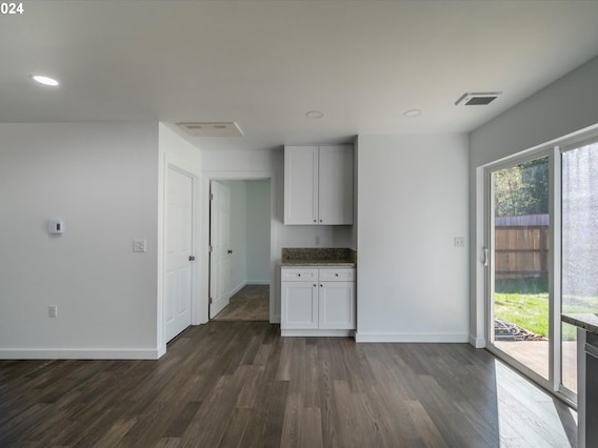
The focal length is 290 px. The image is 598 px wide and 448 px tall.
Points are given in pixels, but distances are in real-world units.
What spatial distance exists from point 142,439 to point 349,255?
9.33 feet

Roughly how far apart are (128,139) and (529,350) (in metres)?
4.41

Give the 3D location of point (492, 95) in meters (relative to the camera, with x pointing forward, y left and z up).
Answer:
(2.27, -1.57, 1.05)

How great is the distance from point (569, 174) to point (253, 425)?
9.75ft

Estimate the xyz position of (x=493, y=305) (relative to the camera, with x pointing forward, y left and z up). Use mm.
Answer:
(3040, -2118, -886)

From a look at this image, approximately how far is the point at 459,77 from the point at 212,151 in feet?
10.4

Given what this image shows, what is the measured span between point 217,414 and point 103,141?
111 inches

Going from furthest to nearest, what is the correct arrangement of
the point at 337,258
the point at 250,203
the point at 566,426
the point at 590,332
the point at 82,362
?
the point at 250,203
the point at 337,258
the point at 82,362
the point at 566,426
the point at 590,332

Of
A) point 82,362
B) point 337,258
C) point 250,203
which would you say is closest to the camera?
point 82,362

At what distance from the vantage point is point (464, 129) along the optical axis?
316cm

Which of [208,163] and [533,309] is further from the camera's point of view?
[208,163]

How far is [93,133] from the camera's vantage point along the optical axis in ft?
10.1

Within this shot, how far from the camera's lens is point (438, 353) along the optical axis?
298 cm

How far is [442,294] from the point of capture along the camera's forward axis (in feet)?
10.8

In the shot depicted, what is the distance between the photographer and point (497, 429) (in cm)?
183

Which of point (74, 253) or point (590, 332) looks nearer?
point (590, 332)

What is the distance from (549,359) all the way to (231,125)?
3590 mm

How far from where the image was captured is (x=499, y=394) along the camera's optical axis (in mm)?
2212

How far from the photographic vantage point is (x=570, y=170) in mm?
2139

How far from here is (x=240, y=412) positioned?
82.2 inches

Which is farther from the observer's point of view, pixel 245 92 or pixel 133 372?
pixel 133 372

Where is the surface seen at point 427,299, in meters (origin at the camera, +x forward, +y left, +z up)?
(3.29, -1.51, -0.87)

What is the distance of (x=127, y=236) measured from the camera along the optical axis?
304 centimetres
